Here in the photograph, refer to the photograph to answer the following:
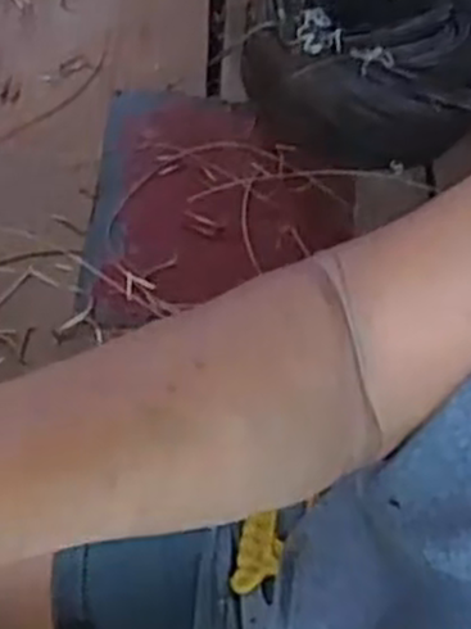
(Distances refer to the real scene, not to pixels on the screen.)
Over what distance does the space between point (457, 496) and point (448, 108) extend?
76.4cm

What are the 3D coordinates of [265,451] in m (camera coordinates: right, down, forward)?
(0.010, 0.048, 0.357)

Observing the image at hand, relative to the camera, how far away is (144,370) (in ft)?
1.08

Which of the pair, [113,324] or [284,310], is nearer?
[284,310]

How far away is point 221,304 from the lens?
37.1 centimetres

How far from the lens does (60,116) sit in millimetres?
1183

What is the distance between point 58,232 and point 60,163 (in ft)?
0.31

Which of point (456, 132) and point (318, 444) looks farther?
point (456, 132)

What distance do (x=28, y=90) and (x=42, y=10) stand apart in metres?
0.12

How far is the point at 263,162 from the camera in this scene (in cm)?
117.1

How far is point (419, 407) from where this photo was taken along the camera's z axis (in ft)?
1.25

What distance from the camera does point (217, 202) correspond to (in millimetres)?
1142

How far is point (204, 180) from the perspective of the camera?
3.780ft

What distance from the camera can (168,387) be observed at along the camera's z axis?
0.33 metres

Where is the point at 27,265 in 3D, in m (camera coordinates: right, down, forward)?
(-0.236, -0.056, 1.097)

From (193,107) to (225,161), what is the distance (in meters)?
0.09

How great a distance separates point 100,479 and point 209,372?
0.184 ft

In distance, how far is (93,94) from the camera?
120.0 cm

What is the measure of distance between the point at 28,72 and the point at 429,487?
950 millimetres

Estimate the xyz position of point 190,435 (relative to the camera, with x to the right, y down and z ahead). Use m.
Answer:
(-0.015, 0.040, 0.332)
